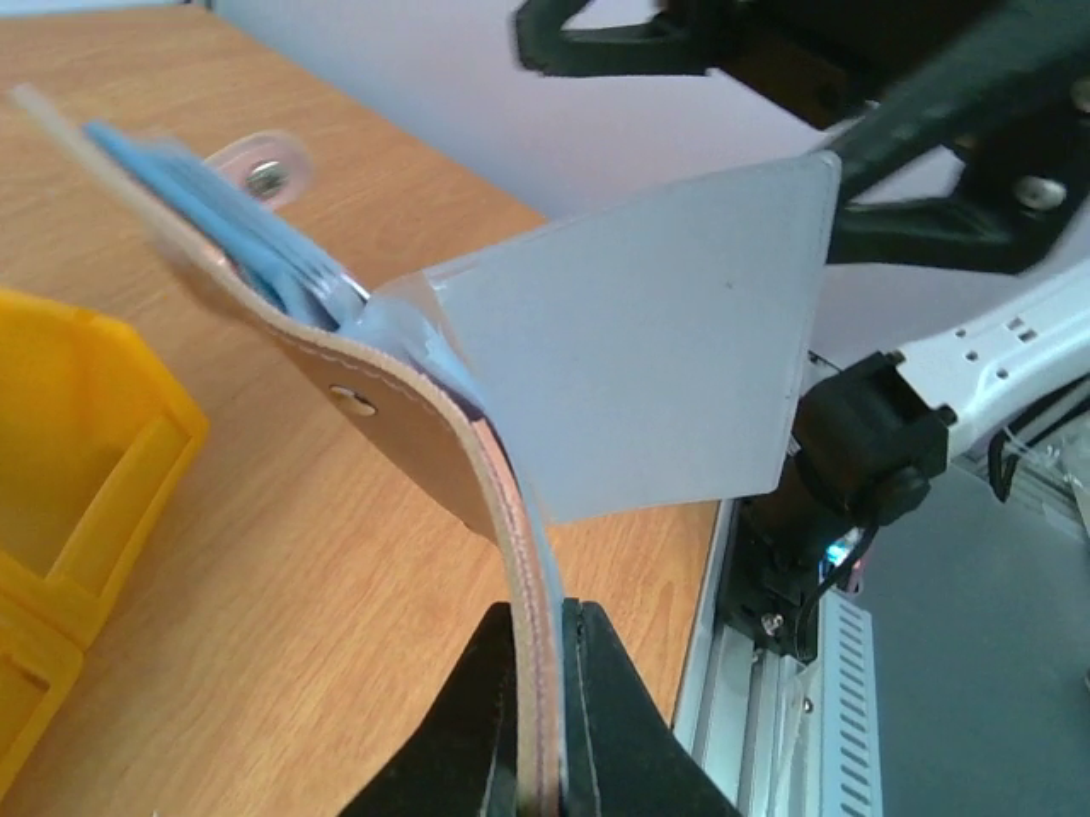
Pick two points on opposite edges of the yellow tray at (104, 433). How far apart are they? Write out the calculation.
Physical size ≈ 12.7 cm
Opposite edges: (103, 317), (103, 623)
Size in pixels = 623 - 317 = 306 px
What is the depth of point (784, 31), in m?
0.190
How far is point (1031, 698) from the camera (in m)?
0.484
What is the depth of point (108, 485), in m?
0.273
